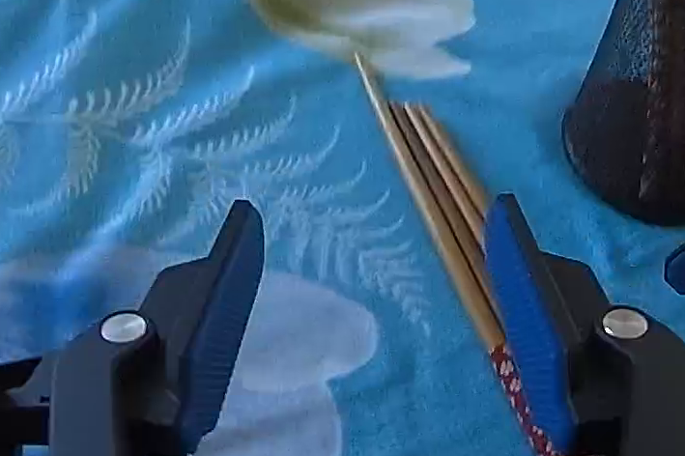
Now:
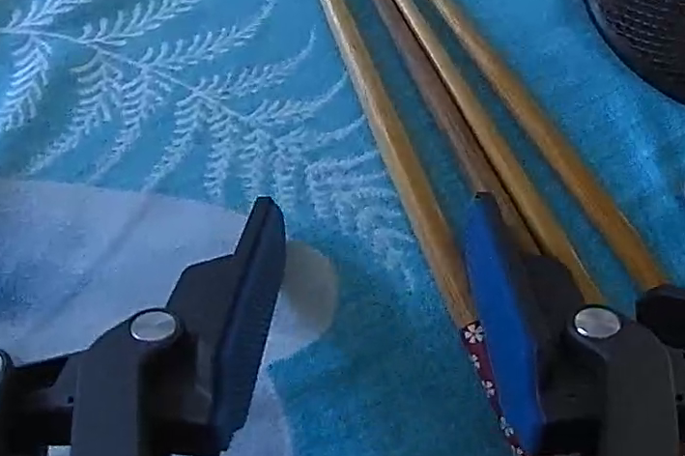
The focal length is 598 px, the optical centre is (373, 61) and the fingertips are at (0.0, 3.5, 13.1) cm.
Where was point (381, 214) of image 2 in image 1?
[410, 287]
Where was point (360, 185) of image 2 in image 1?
[396, 267]
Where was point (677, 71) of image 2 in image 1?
[629, 194]
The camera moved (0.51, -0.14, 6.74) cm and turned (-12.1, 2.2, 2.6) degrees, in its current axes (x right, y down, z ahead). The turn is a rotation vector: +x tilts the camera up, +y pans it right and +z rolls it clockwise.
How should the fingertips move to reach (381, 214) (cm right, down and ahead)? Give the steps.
In image 1: (410, 287)
Lens distortion: too large to triangulate
Estimated depth ≈ 13.1 cm
Right of the camera = (x - centre x) × depth / focal length = (381 - 373) × 13.1 / 598 = 0.2 cm
Down from the camera = (y - centre y) × depth / focal length = (214 - 61) × 13.1 / 598 = 3.4 cm
From the fingertips = (right, down, depth) - fingertips = (0.2, 3.4, 13.1) - (0.0, 3.5, 13.1) = (0.2, -0.1, 0.0) cm
If I closed now, would that point be between the fingertips? yes
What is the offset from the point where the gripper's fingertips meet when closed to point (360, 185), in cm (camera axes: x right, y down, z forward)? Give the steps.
In image 1: (396, 267)
Lens distortion: too large to triangulate
Estimated depth ≈ 13.5 cm
Right of the camera = (x - centre x) × depth / focal length = (360 - 373) × 13.5 / 598 = -0.3 cm
Down from the camera = (y - centre y) × depth / focal length = (185 - 61) × 13.5 / 598 = 2.8 cm
From the fingertips = (right, down, depth) - fingertips = (-0.3, 2.8, 13.5) - (0.0, 3.5, 13.1) = (-0.3, -0.7, 0.4) cm
If I closed now, would that point be between the fingertips? maybe
